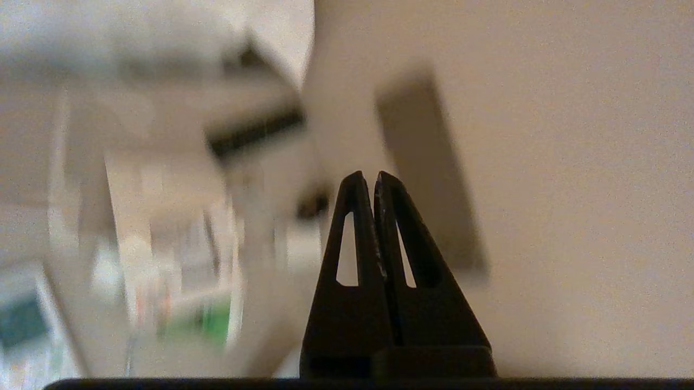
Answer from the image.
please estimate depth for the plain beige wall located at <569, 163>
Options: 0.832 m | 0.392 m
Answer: 0.392 m
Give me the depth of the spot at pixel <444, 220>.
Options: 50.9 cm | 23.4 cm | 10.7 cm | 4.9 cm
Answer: 50.9 cm
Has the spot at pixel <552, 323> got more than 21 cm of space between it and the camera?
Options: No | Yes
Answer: Yes
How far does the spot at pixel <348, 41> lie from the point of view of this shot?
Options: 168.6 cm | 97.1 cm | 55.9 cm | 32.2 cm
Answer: 55.9 cm
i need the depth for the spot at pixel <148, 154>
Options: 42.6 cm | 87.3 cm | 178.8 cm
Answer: 42.6 cm
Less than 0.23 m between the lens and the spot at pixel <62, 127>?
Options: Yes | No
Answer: No
